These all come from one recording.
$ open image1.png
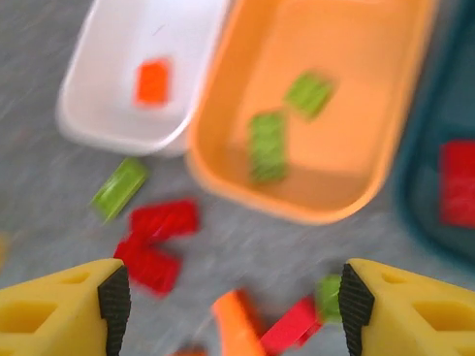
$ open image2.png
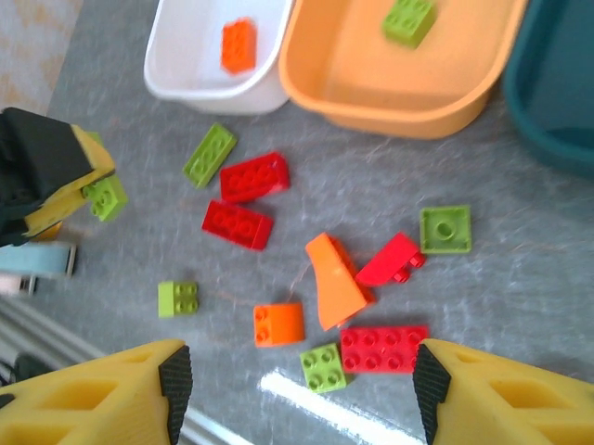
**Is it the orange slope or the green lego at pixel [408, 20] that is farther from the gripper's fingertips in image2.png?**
green lego

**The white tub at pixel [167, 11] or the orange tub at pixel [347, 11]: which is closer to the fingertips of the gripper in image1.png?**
orange tub

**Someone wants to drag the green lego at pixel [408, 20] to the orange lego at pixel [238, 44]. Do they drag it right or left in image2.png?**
left

